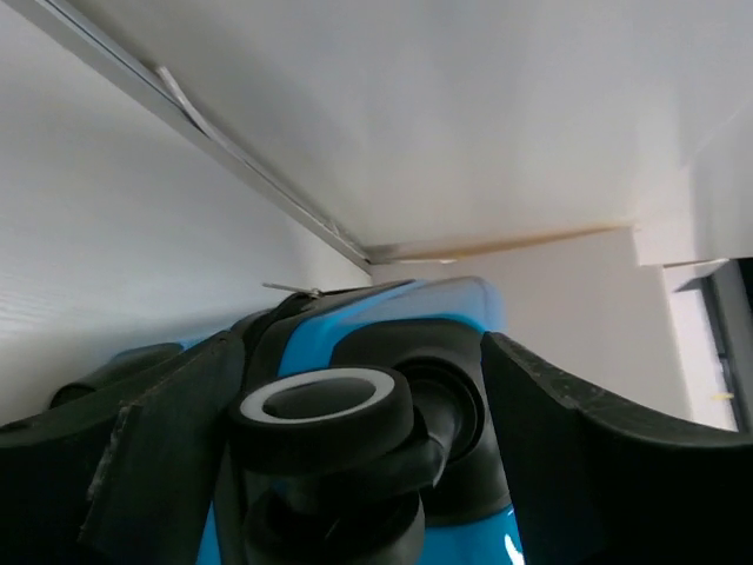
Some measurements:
[request] Robot, how far are your fingertips from the black caster wheel at x=382, y=534 in meters? Number only.
[reply] 0.057
[request] Measure the sideways offset of the white-rimmed wheel at x=327, y=420 from the jaws. In meters, please. Number only. Use signs: + is left.
[reply] 0.007
